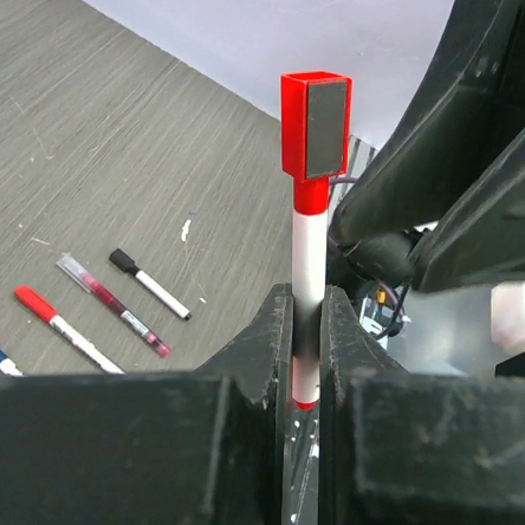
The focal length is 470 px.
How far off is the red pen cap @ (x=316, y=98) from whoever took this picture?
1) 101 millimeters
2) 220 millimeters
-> 1
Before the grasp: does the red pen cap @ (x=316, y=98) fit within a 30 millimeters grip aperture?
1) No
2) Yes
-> 2
